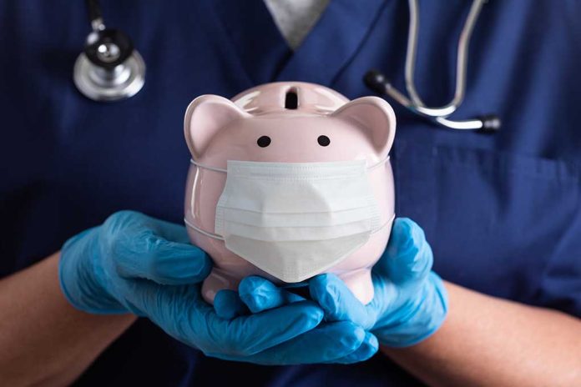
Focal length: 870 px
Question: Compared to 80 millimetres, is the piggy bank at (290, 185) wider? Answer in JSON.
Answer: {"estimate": true}

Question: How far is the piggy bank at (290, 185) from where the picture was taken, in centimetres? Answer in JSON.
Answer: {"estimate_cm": 45.8}

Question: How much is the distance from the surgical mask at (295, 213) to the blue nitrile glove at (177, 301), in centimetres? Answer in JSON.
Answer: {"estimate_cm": 11.9}

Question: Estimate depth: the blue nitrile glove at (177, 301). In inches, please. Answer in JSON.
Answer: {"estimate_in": 21.0}

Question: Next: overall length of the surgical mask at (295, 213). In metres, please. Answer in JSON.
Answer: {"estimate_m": 0.109}

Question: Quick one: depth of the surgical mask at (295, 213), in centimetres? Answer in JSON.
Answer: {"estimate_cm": 45.6}

